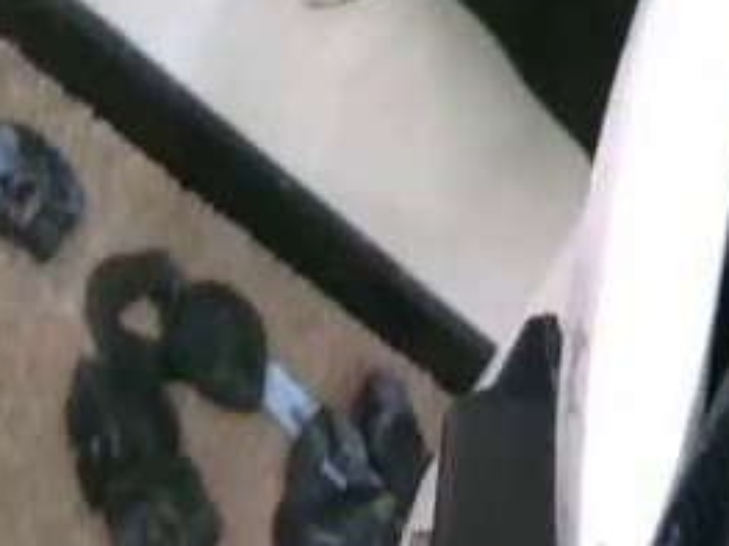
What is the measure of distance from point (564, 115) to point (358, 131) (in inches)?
4.95

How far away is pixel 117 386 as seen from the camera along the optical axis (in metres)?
0.512

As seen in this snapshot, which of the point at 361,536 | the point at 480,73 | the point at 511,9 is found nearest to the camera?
the point at 511,9

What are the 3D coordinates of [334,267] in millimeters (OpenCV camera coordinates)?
(-17, -2, 588)

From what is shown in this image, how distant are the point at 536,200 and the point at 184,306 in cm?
21.1

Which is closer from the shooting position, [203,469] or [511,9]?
[511,9]

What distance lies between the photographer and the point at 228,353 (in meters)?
0.556

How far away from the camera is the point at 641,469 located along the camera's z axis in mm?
80

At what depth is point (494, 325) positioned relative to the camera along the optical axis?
600mm

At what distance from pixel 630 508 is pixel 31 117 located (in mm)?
502

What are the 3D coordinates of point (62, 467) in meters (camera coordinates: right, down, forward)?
(-0.152, 0.076, 0.484)

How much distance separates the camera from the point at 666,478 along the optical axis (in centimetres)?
8.0

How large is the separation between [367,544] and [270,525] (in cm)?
6.4

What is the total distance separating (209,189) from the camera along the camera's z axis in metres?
0.565

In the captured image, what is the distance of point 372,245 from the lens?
1.872 feet

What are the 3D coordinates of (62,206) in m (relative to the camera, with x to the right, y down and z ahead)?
(-0.162, -0.026, 0.525)

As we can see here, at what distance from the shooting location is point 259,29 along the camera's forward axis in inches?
18.89

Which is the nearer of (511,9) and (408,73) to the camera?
(511,9)

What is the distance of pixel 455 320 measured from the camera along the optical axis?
0.599 m

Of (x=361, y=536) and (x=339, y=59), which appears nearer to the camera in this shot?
(x=339, y=59)

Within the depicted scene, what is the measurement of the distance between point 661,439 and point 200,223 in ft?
1.662

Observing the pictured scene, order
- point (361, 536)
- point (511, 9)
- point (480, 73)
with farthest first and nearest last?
point (361, 536) → point (480, 73) → point (511, 9)

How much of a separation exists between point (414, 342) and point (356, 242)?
0.081 m
